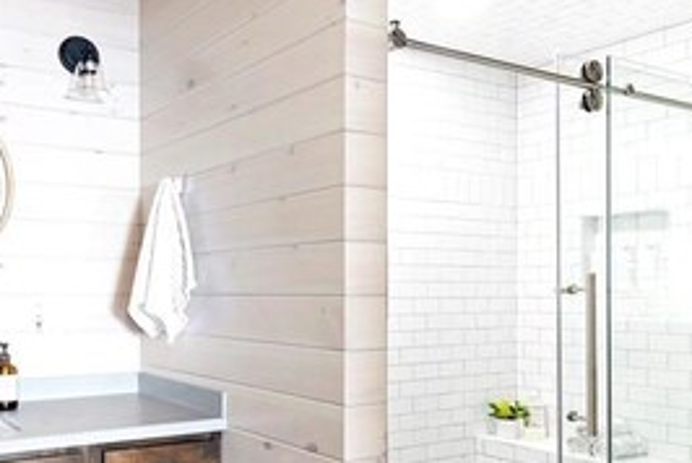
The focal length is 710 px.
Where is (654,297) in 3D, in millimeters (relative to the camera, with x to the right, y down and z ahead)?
(1043, 247, 2799)

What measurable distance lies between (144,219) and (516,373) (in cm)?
224

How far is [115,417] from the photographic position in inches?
81.5

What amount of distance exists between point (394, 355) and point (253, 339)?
60.1 inches

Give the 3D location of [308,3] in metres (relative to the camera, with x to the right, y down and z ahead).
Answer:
(-0.12, -0.59, 1.90)

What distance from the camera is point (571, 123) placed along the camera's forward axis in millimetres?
2719

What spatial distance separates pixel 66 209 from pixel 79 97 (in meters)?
0.42

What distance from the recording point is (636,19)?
3.48m

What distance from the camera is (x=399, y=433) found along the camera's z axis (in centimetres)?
344

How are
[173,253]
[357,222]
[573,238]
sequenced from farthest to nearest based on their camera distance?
[573,238]
[173,253]
[357,222]

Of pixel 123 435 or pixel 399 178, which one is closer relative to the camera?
pixel 123 435

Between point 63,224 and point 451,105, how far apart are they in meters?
2.16

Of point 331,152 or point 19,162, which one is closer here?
point 331,152

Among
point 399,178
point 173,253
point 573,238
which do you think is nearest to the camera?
point 173,253

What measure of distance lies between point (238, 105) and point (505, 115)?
2258mm

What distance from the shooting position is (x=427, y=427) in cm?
356

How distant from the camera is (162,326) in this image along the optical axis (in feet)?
7.81

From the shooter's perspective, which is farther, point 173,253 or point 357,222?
point 173,253

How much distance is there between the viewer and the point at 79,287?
2470 mm

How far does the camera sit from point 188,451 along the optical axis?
82.2 inches

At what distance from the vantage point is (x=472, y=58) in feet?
7.66

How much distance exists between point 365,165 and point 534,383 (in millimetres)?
2480

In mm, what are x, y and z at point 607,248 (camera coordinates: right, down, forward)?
(848, 69, 2672)
